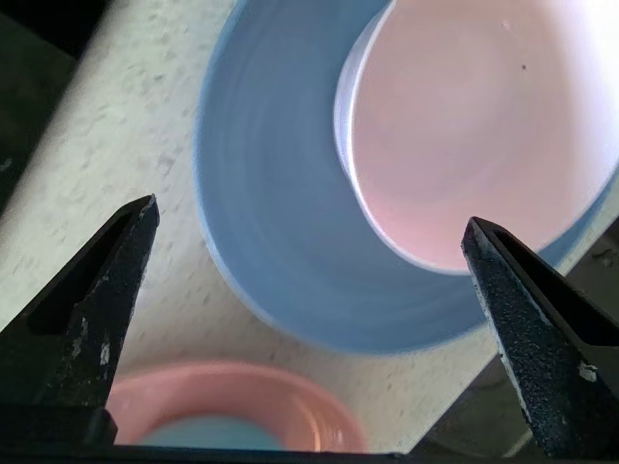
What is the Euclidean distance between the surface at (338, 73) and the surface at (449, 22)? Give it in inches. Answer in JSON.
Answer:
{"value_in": 1.9}
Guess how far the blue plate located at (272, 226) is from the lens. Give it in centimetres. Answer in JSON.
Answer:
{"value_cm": 17.9}
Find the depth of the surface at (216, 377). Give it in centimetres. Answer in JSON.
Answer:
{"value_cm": 19.7}
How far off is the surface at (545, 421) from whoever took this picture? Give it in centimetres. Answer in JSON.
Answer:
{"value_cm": 8.3}
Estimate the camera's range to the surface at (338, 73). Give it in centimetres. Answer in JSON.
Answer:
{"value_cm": 17.2}
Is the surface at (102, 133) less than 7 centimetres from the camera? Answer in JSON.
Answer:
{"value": false}
